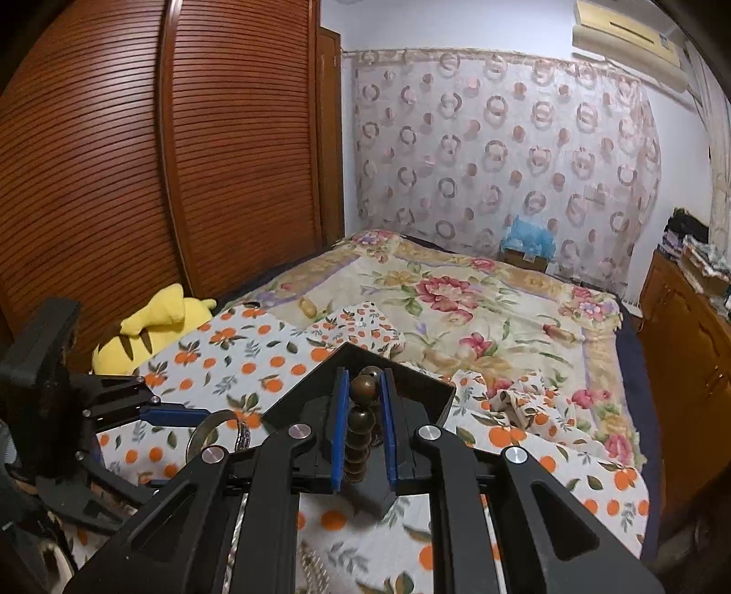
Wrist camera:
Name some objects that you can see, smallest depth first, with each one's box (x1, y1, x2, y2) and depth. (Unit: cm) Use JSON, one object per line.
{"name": "black box", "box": [262, 343, 456, 520], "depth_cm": 26.8}
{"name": "yellow plush toy", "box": [92, 283, 216, 375], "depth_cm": 58.5}
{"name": "floral blanket", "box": [239, 230, 645, 470], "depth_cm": 87.7}
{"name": "cardboard box", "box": [501, 248, 549, 273], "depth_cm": 155.7}
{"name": "blue plastic bag", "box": [500, 217, 556, 260], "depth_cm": 162.6}
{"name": "patterned curtain", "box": [352, 49, 661, 295], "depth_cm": 165.3}

